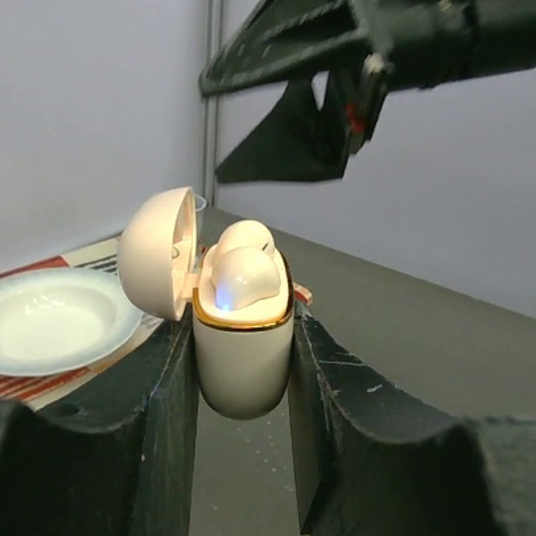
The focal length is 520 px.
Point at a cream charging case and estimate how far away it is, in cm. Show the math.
Position in the image: (243, 346)
Opposite edges: (147, 200), (285, 384)
Apparent size = √((285 − 147)² + (384 − 200)²) = 230 px
Physical size ≈ 5.1 cm
Depth = focal length × physical size / apparent size = 520 × 5.1 / 230 = 11.5 cm
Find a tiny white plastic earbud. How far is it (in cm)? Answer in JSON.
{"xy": [247, 233], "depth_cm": 12.2}
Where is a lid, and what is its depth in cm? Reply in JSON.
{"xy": [156, 260], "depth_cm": 10.4}
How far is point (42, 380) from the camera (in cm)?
52.9
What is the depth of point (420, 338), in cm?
64.8
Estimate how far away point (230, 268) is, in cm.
10.9
